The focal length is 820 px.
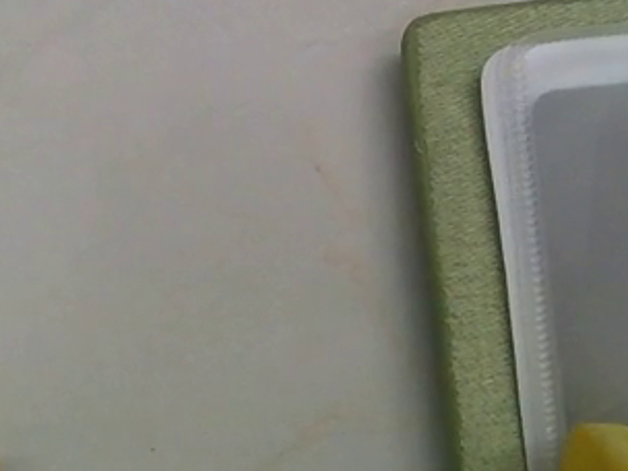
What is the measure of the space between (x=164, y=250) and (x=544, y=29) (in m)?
0.05

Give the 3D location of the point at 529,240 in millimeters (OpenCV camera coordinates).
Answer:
(26, 0, 100)

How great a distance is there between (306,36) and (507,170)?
0.097 ft

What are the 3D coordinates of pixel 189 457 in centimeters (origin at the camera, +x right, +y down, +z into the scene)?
(-1.6, 2.7, 10.2)

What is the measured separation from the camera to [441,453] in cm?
10.6

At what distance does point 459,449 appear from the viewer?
0.336 ft

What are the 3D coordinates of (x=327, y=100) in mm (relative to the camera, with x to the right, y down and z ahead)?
(2, -17, 102)

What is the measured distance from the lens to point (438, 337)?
10.4 centimetres

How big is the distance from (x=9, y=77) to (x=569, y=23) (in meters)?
0.07

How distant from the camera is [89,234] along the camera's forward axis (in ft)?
0.32

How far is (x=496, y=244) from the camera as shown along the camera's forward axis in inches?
3.97

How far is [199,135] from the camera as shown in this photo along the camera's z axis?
0.328 ft

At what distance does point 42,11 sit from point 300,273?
1.80 inches

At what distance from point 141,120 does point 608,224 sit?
0.06m

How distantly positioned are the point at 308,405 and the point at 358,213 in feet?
0.08

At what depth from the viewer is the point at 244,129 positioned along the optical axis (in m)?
0.10

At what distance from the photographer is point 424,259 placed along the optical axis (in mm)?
104

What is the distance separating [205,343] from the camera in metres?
0.10
